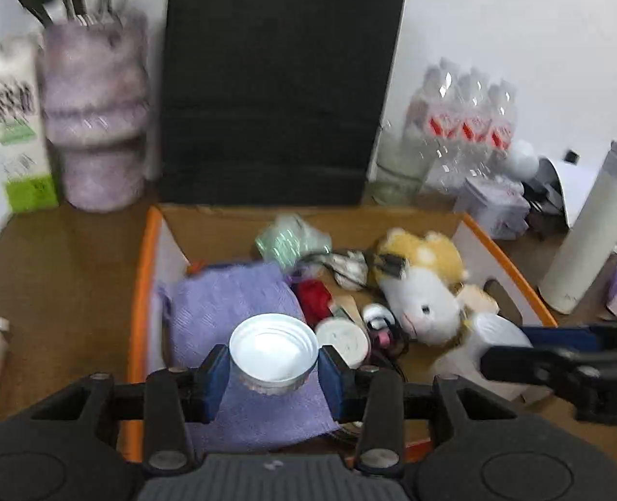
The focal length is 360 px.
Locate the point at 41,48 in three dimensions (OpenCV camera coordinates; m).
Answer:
(-0.287, -0.231, 0.272)

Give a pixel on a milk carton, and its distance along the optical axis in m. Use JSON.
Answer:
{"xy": [19, 125], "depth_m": 0.305}

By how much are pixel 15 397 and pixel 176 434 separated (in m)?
0.243

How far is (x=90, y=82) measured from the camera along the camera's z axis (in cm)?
28.9

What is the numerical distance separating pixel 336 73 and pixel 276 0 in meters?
0.105

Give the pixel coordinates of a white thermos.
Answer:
[589,236]

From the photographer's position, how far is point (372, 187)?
52.4 centimetres

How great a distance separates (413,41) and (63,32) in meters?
0.447

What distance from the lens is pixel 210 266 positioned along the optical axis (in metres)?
0.318

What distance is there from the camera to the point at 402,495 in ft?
0.160

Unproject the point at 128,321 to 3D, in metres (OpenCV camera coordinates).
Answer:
(-0.152, 0.060, 0.277)

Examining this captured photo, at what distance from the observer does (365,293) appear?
0.346m

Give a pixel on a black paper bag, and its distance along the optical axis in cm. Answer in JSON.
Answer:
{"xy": [278, 76], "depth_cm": 35.5}

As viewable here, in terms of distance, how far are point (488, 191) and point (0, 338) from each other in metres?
0.599

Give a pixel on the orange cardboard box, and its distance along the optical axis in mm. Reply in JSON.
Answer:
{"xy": [140, 289], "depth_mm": 214}

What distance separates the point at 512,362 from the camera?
14.9 cm

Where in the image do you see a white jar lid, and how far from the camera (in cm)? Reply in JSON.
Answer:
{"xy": [274, 352], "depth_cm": 15.0}

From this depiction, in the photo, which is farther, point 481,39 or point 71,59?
point 481,39

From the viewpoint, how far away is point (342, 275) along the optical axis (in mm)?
343

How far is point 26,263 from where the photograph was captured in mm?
302

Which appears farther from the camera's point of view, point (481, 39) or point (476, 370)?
point (481, 39)

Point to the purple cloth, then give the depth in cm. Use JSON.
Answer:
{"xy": [230, 309], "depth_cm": 24.9}

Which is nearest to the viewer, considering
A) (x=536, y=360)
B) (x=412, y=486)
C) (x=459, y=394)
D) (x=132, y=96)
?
(x=412, y=486)
